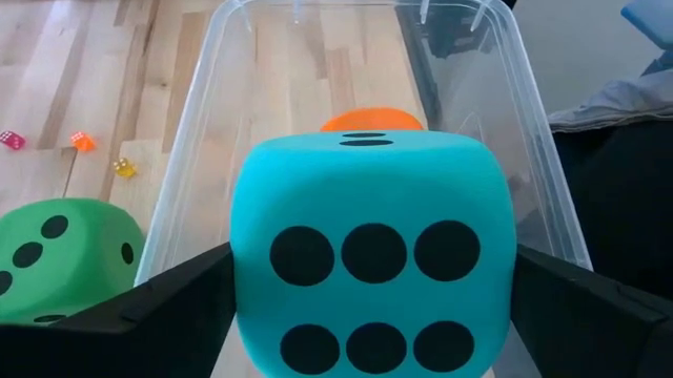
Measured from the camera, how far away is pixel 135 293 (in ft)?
0.225

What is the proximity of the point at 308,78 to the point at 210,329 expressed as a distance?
34.0 centimetres

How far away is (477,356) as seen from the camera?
0.092 metres

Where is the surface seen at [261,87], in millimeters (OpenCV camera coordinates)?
(-87, -116, 379)

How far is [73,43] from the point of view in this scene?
1.363ft

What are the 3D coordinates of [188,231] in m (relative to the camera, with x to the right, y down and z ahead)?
(-0.075, 0.020, 0.169)

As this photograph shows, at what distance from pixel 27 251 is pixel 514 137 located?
1.000ft

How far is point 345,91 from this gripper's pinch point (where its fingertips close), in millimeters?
294

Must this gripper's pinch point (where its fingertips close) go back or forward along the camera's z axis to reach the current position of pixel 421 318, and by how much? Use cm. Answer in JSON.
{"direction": "back", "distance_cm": 2.0}

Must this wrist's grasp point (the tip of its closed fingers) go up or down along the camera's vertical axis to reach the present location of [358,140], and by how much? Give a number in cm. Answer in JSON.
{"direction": "up", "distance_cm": 3.4}

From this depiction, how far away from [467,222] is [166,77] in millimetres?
406

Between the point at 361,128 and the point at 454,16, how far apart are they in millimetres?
97

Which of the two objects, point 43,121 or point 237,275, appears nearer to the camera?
point 237,275

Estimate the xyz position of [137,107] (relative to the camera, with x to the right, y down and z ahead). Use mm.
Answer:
(-221, -92, 370)

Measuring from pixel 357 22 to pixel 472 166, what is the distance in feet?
1.294

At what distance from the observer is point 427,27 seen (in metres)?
0.238

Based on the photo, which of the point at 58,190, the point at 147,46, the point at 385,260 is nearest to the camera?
the point at 385,260

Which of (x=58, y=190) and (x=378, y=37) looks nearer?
(x=58, y=190)

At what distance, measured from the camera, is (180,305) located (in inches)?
2.78

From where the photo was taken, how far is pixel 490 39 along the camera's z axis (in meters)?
0.213

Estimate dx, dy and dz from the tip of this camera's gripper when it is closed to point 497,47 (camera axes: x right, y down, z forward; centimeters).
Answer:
(8.6, -10.6, 9.5)

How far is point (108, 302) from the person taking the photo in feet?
0.213

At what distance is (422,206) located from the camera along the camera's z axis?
8.5cm

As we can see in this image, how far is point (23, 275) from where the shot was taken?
210mm

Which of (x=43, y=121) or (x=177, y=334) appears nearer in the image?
(x=177, y=334)

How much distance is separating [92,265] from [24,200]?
0.178 meters

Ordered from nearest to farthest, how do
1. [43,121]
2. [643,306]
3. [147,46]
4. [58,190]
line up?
[643,306], [58,190], [43,121], [147,46]
